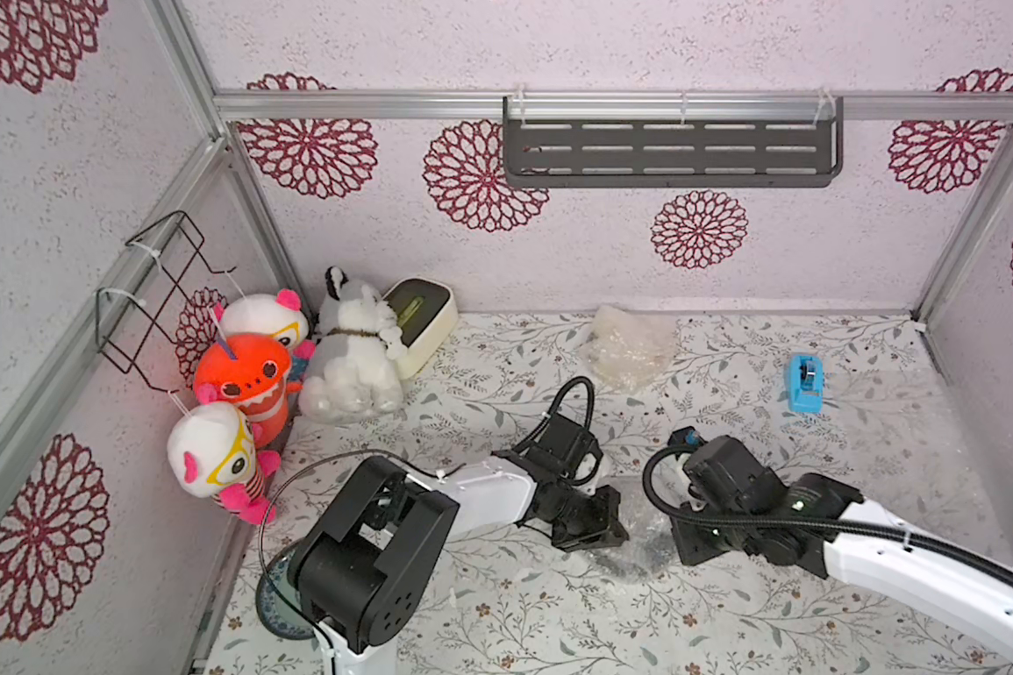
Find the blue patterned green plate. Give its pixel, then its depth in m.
(283, 605), 0.508 m
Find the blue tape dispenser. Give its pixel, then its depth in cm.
(807, 374), 109.8 cm
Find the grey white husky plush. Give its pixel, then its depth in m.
(359, 340), 1.025 m
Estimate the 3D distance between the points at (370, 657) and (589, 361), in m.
0.67
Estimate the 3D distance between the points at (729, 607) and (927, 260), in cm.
74.5
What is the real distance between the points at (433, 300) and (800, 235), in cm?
66.9
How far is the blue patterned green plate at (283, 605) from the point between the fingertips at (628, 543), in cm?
51.7
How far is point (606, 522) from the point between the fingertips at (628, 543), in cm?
11.0
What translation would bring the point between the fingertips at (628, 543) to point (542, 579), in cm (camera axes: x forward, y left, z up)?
-1.1, 12.2, -4.8
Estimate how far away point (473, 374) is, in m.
1.15
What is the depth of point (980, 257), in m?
1.13
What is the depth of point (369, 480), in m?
0.54
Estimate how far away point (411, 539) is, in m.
0.51
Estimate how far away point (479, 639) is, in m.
0.86
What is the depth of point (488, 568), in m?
0.93
